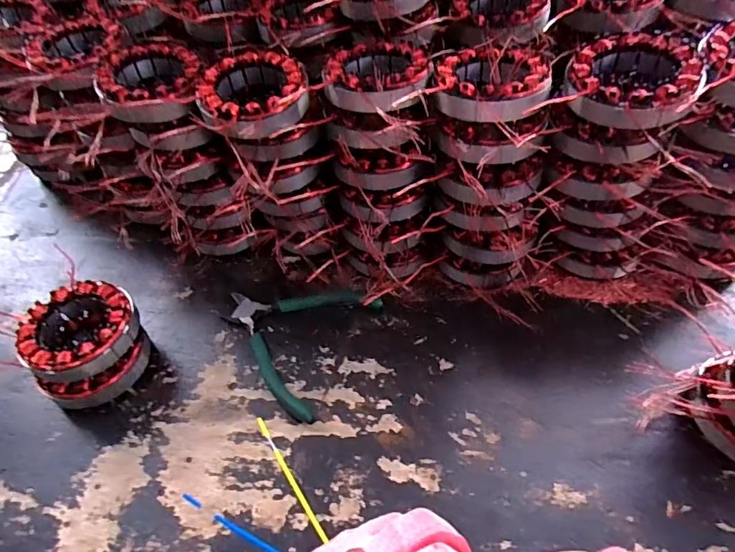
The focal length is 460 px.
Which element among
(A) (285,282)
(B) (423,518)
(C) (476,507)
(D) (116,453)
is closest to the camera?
(B) (423,518)

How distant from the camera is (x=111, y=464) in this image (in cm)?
36.0

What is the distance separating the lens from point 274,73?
0.393 metres

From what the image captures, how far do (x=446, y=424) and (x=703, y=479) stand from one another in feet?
0.587

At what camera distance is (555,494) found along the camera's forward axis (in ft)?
1.063

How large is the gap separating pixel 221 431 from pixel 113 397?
0.101 metres

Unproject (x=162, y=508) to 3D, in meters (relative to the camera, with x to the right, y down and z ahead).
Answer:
(-0.148, 0.168, 0.335)

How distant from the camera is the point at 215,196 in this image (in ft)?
1.479

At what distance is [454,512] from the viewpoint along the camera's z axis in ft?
1.052

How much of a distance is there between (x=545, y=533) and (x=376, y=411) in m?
0.144

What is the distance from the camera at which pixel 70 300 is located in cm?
39.8

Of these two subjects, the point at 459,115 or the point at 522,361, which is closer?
the point at 459,115

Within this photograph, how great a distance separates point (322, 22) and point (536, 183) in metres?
0.257

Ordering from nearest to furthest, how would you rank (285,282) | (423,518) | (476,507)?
1. (423,518)
2. (476,507)
3. (285,282)

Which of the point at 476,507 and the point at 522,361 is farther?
the point at 522,361

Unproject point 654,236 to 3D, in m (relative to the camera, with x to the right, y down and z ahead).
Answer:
(0.253, -0.034, 0.408)

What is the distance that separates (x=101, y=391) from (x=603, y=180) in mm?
435

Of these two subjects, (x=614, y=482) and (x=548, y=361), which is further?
(x=548, y=361)

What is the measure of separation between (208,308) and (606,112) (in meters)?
0.380

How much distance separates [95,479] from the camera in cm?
35.3

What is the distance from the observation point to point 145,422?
1.255 ft

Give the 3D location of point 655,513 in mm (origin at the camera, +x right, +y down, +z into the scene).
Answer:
(194, 160, 311)

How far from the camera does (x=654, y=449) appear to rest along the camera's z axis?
1.109 feet
